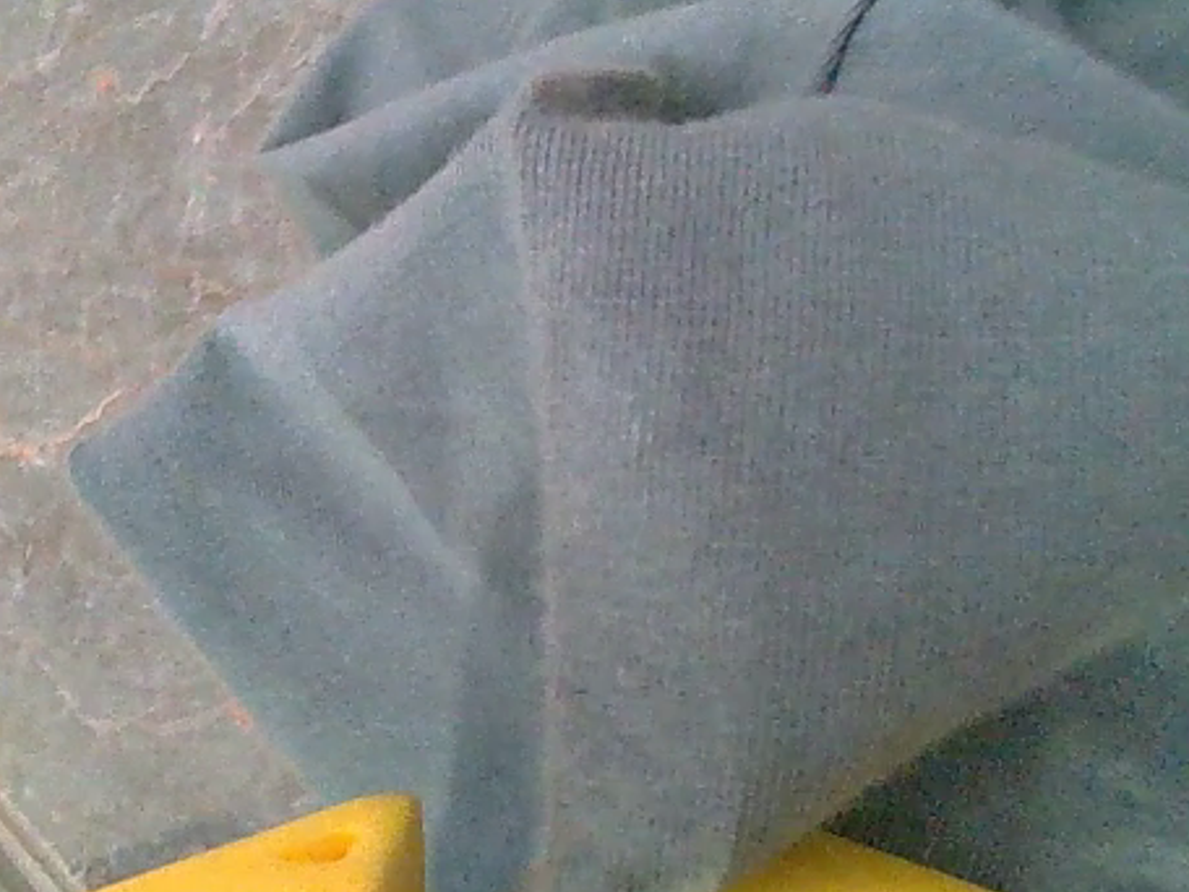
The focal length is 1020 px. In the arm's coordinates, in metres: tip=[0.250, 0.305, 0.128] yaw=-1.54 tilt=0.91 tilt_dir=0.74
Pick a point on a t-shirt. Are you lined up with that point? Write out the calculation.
T-shirt: at (817, 363)
Where the gripper would land if lowered straight down: (951, 751)
Error right in the picture: about 0.033 m (measured parallel to the ground, though from here the point appears left of the landing spot)
Error up in the picture: about 0.037 m
Picture right, in the arm's axes = (cos(yaw), sin(yaw)) = (cos(-1.54), sin(-1.54)) = (0.031, -1.000)
Picture up, in the arm's axes = (-sin(yaw), cos(yaw)) = (1.000, 0.031)
Move = error right * picture right + error up * picture up = 0.033 * (0.031, -1.000) + 0.037 * (1.000, 0.031) = (0.038, -0.032) m
New position = tip + move = (0.250, 0.305) + (0.038, -0.032) = (0.288, 0.273) m
Length of the move = sqrt(0.038^2 + (-0.032)^2) = 0.050 m
Lined up (within 0.02 m)? 0.050 >= 0.02, so no
